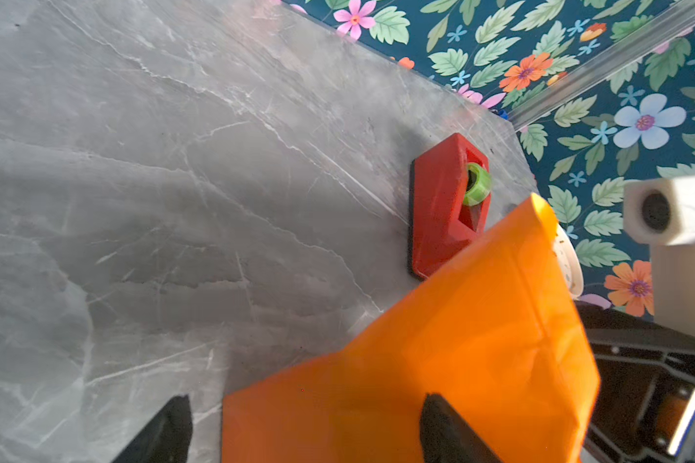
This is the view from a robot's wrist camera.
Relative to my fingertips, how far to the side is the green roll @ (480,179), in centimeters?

18.2 cm right to line up with the green roll @ (480,179).

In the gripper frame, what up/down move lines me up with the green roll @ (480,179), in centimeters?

The up/down move of the end effector in its own frame that lines it up with the green roll @ (480,179) is 2.5 cm down.

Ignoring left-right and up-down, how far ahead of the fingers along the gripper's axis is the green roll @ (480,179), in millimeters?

Something like 263 mm.

